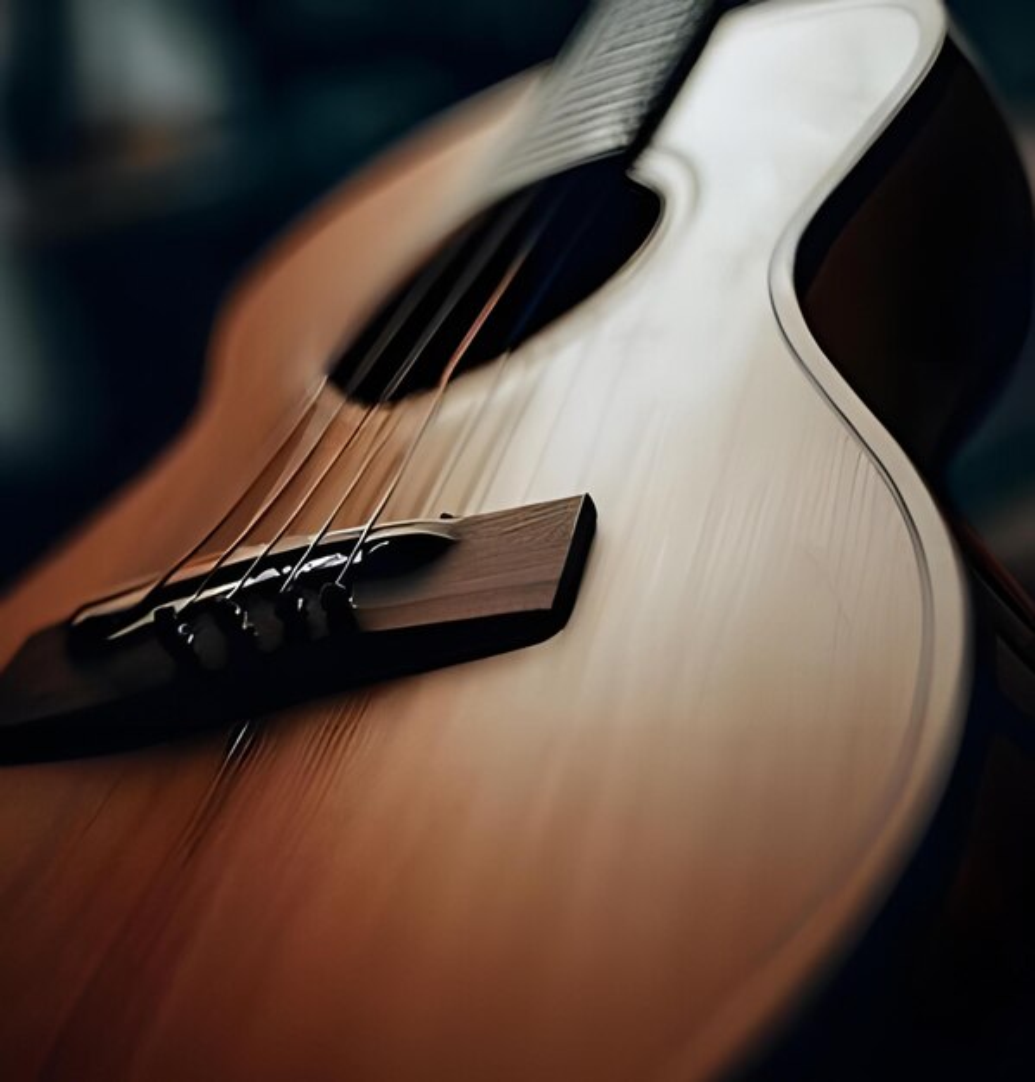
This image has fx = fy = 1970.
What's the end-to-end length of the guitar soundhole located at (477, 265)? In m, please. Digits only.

0.095

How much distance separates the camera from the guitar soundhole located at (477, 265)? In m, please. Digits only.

0.523

